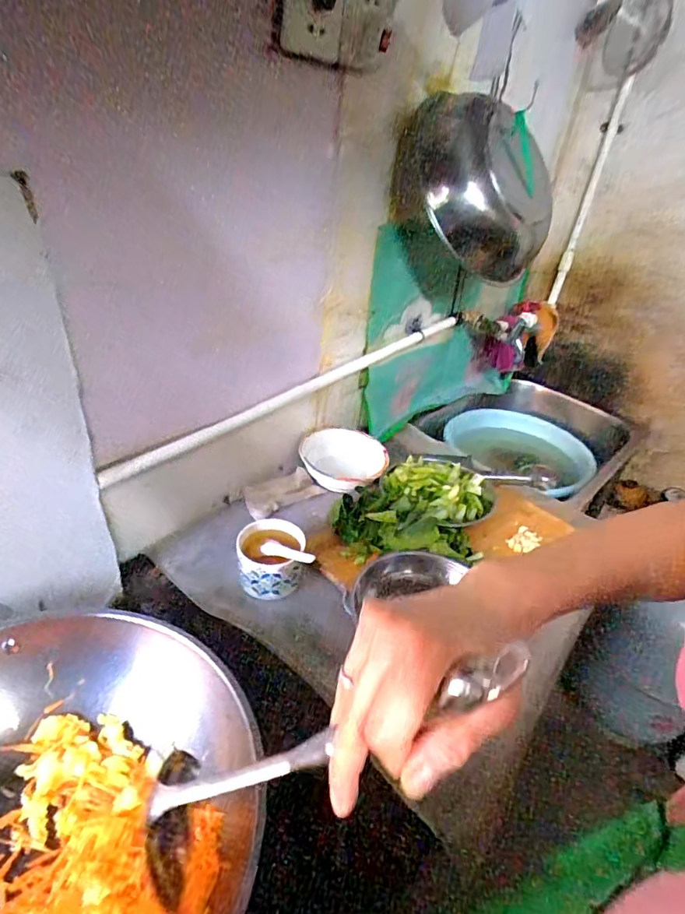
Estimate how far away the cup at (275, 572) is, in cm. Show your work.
Endpoints: (270, 518), (270, 601)
Physical span ≈ 11.1 cm
Apparent span = 601 − 518 = 83 px
Focal length ≈ 510 px
Distance = focal length × physical span / apparent span = 510 × 11.1 / 83 = 68.2 cm
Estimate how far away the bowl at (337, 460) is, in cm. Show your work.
Endpoints: (298, 456), (388, 457)
Physical span ≈ 15.7 cm
Apparent span = √((388 − 298)² + (457 − 456)²) = 90 px
Distance = focal length × physical span / apparent span = 510 × 15.7 / 90 = 89.0 cm
